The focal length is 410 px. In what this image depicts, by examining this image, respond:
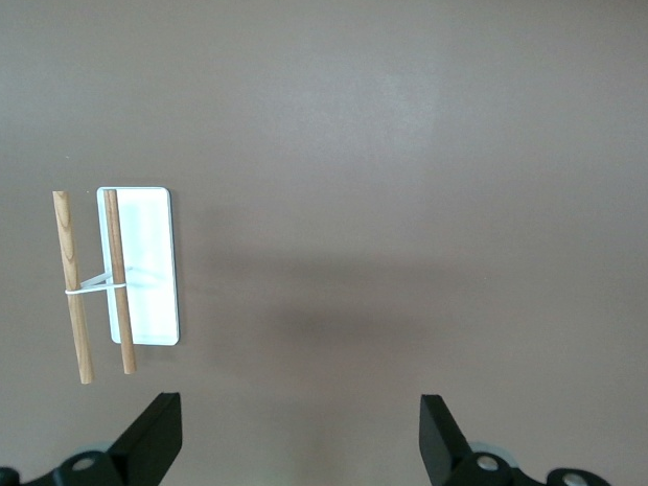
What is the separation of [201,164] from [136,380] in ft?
1.18

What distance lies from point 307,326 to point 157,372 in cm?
25.5

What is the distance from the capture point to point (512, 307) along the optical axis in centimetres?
56.8

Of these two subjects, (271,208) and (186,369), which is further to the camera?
(186,369)

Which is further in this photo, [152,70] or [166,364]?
[166,364]

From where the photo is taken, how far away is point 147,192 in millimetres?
580

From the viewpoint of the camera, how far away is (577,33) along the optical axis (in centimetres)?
50.0

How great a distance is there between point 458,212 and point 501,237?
69mm

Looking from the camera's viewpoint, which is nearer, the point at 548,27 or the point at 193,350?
the point at 548,27

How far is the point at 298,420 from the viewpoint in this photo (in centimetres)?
63.0

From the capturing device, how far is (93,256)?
608 mm

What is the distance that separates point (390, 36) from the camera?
519 mm

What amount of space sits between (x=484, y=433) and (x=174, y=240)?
55.0 centimetres

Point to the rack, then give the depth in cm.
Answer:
(147, 267), 60.1 cm

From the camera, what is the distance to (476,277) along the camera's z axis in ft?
1.85

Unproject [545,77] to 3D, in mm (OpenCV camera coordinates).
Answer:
(281, -210, 512)

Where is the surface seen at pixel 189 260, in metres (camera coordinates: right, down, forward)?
(-0.197, 0.026, 0.597)

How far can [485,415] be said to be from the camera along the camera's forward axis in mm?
601
